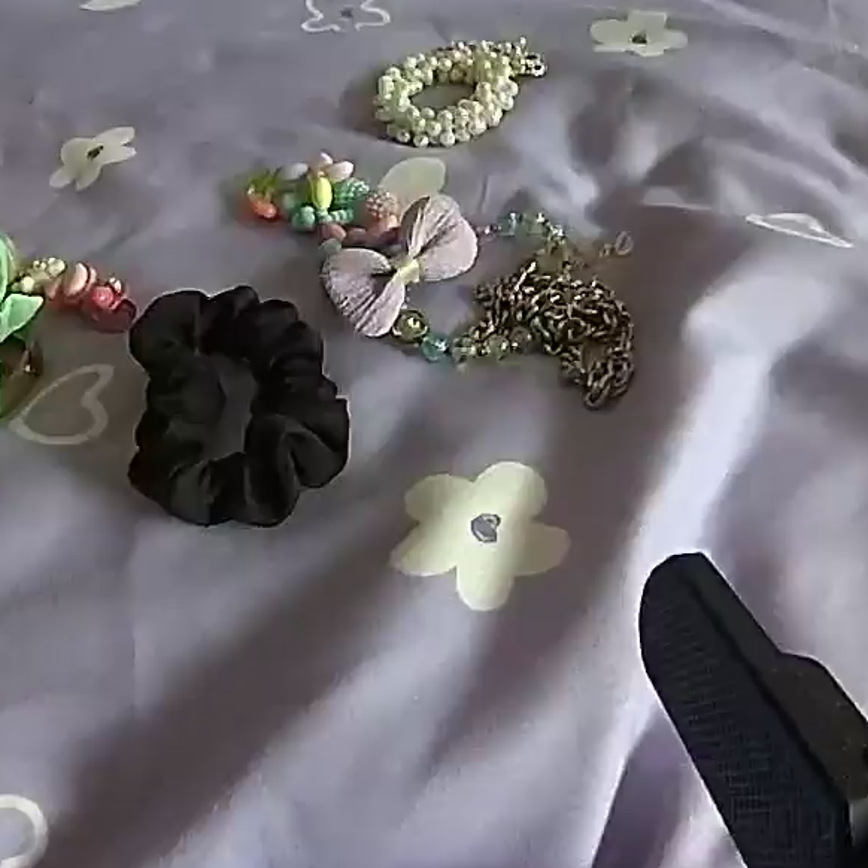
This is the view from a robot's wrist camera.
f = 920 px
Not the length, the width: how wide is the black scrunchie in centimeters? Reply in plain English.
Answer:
Measured across, the black scrunchie comes to 5.3 centimeters.
